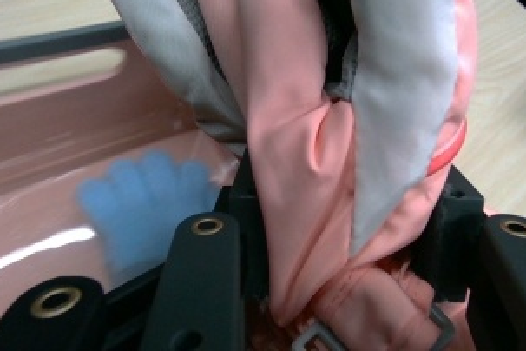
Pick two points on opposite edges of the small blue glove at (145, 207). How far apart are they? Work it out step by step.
Physical size ≈ 7.6 cm
Opposite edges: (98, 234), (207, 174)
Size in the image = sqrt((207 - 98)^2 + (234 - 174)^2) = 124 px
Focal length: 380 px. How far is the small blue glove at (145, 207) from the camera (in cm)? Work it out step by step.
Distance = focal length * physical size / size in the image = 380 * 7.6 / 124 = 23.3 cm
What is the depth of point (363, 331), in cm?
7.3
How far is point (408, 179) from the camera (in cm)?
7.1
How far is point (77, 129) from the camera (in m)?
0.234
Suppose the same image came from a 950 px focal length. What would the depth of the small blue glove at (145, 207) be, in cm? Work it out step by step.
Distance = focal length * physical size / size in the image = 950 * 7.6 / 124 = 58.2 cm
